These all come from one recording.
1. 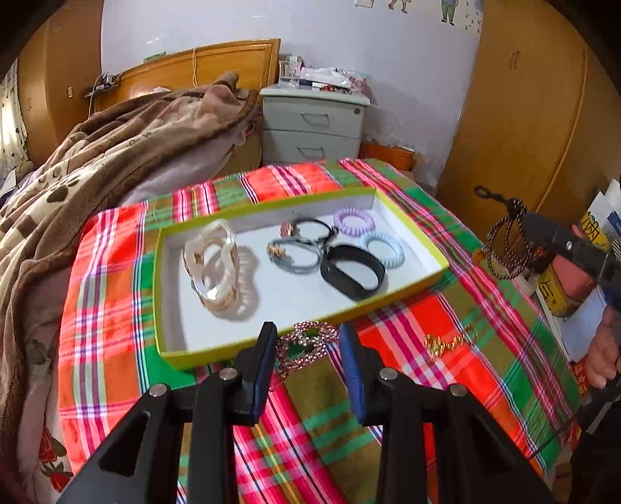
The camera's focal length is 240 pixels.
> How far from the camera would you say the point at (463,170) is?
Approx. 99.8 cm.
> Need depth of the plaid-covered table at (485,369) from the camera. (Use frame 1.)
Approx. 17.6 cm.
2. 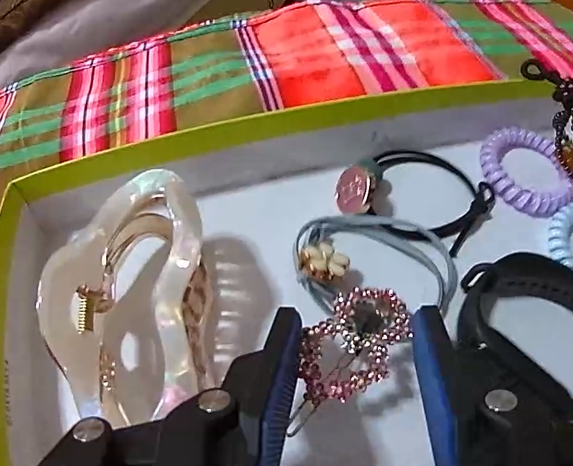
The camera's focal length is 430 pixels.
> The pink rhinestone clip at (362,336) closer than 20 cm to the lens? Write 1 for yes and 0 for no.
1
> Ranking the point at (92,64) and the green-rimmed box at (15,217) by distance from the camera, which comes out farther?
The point at (92,64).
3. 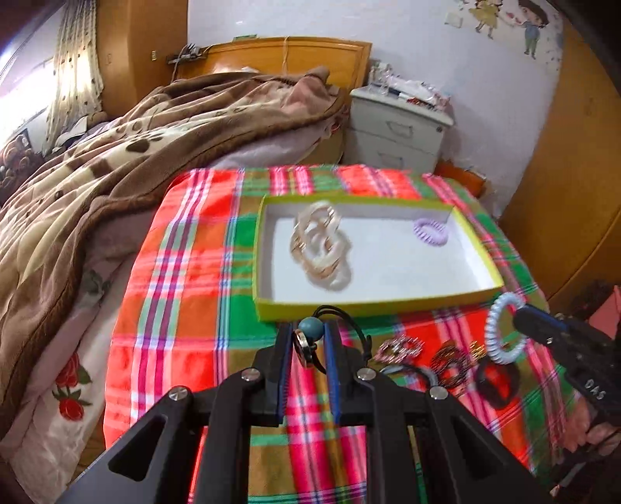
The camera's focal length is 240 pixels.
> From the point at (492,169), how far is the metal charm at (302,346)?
Approx. 151.2 cm.
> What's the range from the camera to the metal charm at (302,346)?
Approx. 11.4 cm.
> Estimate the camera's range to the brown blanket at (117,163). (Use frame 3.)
Approx. 48.3 cm.
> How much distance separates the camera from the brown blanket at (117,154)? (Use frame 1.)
Approx. 36.7 cm.
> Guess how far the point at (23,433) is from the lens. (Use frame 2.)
Approx. 11.2 cm.
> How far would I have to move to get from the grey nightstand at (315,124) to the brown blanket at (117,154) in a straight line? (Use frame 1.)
Approx. 68.0 cm.
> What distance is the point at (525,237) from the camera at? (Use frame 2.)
Approx. 15.8 cm.
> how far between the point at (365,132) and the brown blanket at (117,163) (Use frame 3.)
Approx. 89.0 cm.
